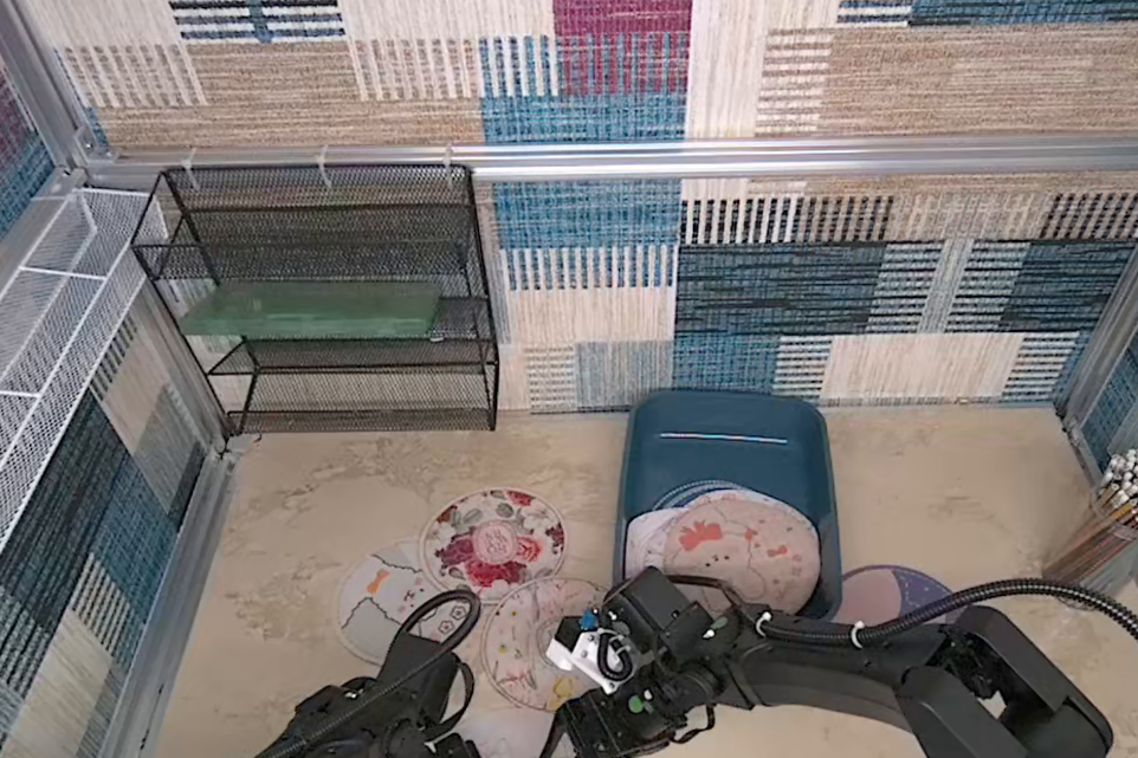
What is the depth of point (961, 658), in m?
0.571
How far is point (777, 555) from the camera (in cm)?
105.4
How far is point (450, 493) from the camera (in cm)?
113.8
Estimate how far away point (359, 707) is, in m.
0.657
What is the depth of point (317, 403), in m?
1.247
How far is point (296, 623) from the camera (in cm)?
103.7
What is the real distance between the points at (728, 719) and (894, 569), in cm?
28.6
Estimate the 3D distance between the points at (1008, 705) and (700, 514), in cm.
56.5
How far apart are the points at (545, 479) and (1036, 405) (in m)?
0.699
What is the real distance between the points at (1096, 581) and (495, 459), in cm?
73.3
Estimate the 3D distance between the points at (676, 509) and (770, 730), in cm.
30.3
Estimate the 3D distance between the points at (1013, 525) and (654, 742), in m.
0.570
